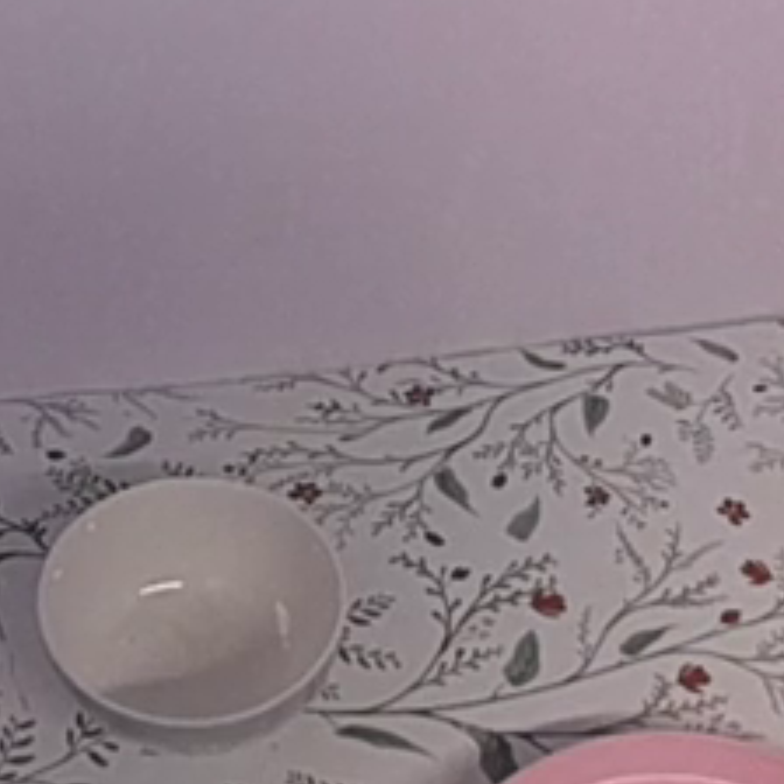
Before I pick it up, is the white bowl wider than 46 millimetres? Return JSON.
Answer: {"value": true}
